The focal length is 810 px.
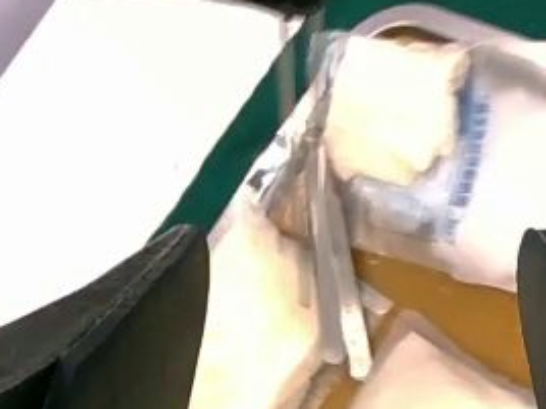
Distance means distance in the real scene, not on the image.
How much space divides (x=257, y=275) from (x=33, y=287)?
16.6 centimetres

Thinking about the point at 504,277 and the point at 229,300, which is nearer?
the point at 504,277

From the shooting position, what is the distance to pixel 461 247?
0.329 meters

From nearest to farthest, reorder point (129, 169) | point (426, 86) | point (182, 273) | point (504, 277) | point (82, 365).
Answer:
point (82, 365) → point (182, 273) → point (504, 277) → point (426, 86) → point (129, 169)

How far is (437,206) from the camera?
34.3 centimetres

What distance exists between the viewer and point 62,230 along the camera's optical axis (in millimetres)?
481

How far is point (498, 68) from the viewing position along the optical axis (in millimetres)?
337

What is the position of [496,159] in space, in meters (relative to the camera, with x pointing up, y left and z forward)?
(0.019, -0.094, 0.329)

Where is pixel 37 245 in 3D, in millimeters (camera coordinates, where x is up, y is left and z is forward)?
(-23, 135, 486)

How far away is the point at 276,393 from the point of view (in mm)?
353

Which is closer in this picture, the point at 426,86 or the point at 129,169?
the point at 426,86

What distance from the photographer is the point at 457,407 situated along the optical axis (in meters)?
0.296

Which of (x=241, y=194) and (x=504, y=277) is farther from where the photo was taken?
(x=241, y=194)

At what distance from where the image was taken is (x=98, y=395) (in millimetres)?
99

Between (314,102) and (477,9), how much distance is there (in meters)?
0.093

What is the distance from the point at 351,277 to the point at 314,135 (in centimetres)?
7.6

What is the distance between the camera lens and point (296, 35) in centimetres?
43.1

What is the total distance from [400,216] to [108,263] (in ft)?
0.582

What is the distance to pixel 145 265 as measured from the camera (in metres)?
0.126

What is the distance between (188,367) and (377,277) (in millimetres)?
224

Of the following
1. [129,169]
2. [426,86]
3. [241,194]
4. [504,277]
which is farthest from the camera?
[129,169]

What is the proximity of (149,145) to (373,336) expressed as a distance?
187 millimetres

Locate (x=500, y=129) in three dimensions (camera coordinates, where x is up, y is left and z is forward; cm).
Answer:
(3.2, -9.6, 33.0)
